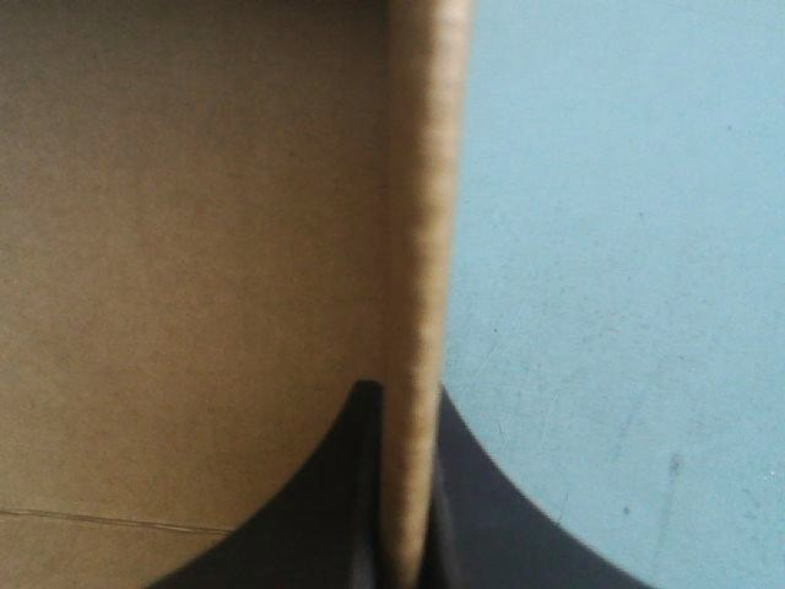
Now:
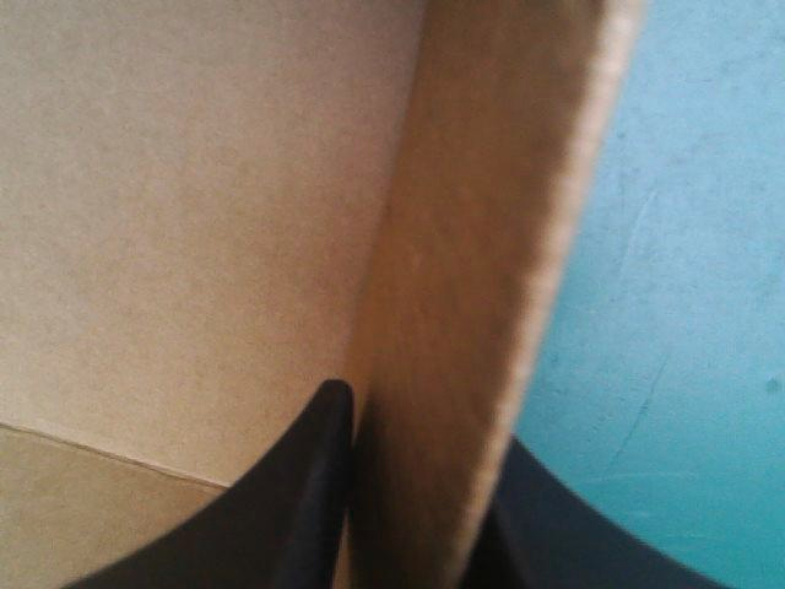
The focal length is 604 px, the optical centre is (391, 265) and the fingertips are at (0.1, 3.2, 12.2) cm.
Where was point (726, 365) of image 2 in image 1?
[600, 497]
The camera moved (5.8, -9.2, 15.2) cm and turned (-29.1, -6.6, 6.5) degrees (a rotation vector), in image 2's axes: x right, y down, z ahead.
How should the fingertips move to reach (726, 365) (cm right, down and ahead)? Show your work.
In image 1: (600, 497)
Lens distortion: small
Without the rotation = (600, 497) rotated by (29.1, 6.6, -6.5) degrees = (677, 154)
Disparity in y = 154 - 365 = -211 px
Pixels from centre = 154 - 265 = -111 px
Depth = (focal length * move down - pixels from centre * move ahead) / disparity = (604 * (-9.2) - (-111) * 15.2) / (-211) = (-5556.8 - (-1687.2)) / (-211) = -3869.6 / (-211) = 18.3 cm
Right of the camera ≈ 10.0 cm
Down from the camera ≈ 3.0 cm
Offset = (right, down, depth) - fingertips = (10.0, 3.0, 18.3) - (0.1, 3.2, 12.2) = (9.9, -0.2, 6.1) cm
Is that point where the fingertips would close? no
